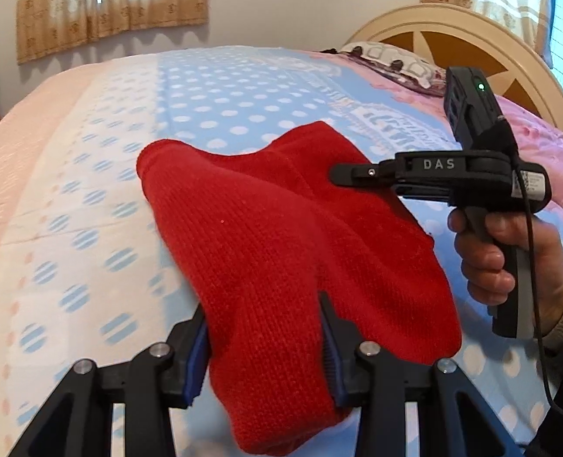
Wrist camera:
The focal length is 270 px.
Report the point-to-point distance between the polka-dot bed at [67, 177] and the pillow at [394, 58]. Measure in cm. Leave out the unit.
133.2
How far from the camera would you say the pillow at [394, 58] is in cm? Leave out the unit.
99.8
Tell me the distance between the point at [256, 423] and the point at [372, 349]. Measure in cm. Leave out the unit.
4.8
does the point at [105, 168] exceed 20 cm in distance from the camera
Yep
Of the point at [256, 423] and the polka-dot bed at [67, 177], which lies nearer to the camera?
point at [256, 423]
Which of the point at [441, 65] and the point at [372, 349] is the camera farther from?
point at [441, 65]
